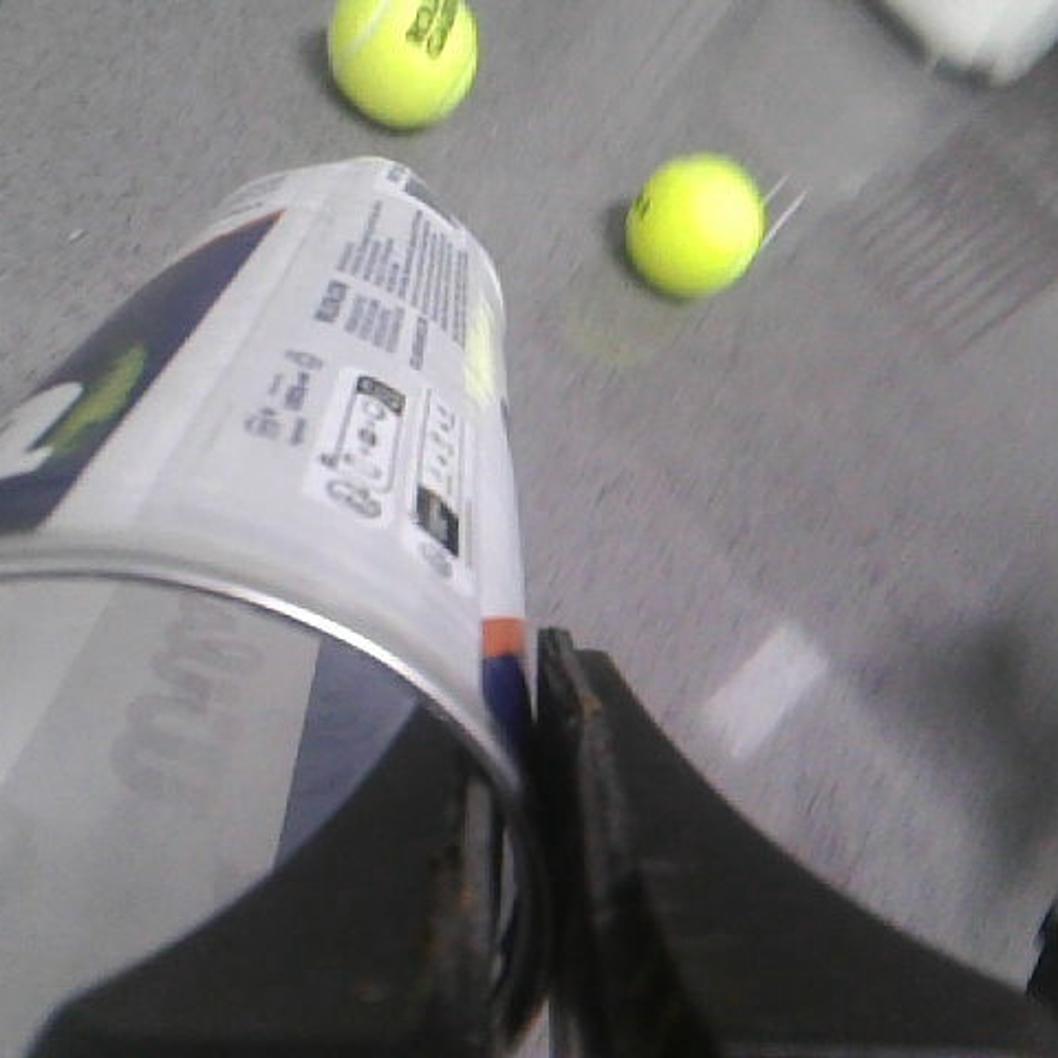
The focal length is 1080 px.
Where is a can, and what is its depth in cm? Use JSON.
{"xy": [109, 684], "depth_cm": 14.9}
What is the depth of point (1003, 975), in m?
0.411
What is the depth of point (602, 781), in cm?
8.5
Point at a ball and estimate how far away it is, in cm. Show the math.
Position in the image: (404, 56)
Edges: (331, 65), (474, 65)
Apparent size = 474 - 331 = 143 px
Actual size ≈ 6.3 cm
Depth = focal length × actual size / apparent size = 1080 × 6.3 / 143 = 47.6 cm
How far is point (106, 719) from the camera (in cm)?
14.7
